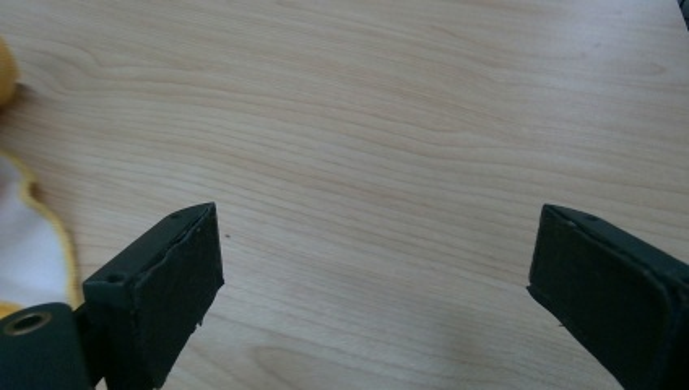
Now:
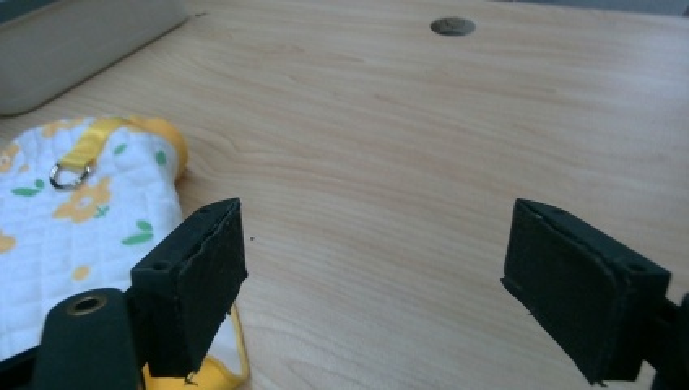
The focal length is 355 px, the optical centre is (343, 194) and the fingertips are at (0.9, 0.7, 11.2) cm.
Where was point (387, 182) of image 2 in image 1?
[282, 91]
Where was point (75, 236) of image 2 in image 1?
out of view
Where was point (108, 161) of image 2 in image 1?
out of view
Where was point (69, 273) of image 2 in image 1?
out of view
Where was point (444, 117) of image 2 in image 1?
[354, 22]
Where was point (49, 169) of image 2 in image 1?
out of view
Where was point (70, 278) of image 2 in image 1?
out of view
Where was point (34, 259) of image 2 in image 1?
out of view
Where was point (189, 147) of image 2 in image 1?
[29, 64]
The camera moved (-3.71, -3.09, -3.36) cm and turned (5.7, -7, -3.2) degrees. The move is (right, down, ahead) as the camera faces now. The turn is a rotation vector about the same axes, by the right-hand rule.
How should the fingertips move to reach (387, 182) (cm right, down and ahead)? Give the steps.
Same point in image 1: (282, 91)
Lens distortion: small
Corrected for the turn = (282, 91) rotated by (-5.7, 7, 3.2) degrees = (332, 127)
Shift in x = 332 - 387 = -55 px
Pixels from centre = 332 - 343 = -11 px
Depth = (focal length * move right - pixels from centre * move ahead) / shift = (355 * (-3.71) - (-11) * (-3.36)) / (-55) = (-1317.05 - 36.96) / (-55) = -1354.01 / (-55) = 24.6 cm
Right of the camera = (x - centre x) * depth / focal length = (387 - 343) * 24.6 / 355 = 3.0 cm
Down from the camera = (y - centre y) * depth / focal length = (182 - 194) * 24.6 / 355 = -0.8 cm
Offset = (right, down, depth) - fingertips = (3.0, -0.8, 24.6) - (0.9, 0.7, 11.2) = (2.1, -1.5, 13.4) cm
Would the fingertips close on that exact spot? no
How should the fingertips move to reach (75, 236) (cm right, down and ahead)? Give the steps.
Same point in image 1: out of view, so can't triangulate
Estimated depth: about 16.6 cm
Right of the camera: about -12.7 cm
Down from the camera: about 2.0 cm
Offset = (right, down, depth) - fingertips = (-12.7, 2.0, 16.6) - (0.9, 0.7, 11.2) = (-13.6, 1.3, 5.4) cm
Would the fingertips close on that exact spot? no
